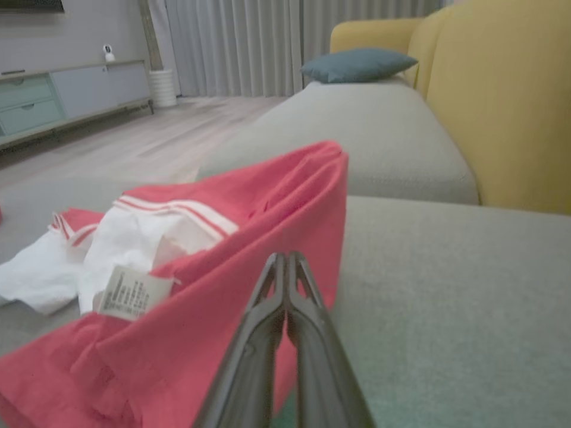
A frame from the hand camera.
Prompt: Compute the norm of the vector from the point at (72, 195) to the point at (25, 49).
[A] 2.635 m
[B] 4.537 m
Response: [A]

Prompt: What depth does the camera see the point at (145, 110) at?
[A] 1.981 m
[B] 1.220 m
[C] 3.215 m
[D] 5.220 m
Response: [C]

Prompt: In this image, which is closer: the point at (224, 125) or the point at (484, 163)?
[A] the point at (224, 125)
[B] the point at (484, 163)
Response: [B]

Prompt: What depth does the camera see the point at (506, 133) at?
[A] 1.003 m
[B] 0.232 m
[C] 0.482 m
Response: [C]

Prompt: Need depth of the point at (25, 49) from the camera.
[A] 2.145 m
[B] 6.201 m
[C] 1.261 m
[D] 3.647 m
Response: [A]

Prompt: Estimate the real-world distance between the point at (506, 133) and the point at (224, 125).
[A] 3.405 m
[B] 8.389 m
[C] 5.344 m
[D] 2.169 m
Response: [D]

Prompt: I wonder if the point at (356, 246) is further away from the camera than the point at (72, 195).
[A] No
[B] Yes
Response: [A]

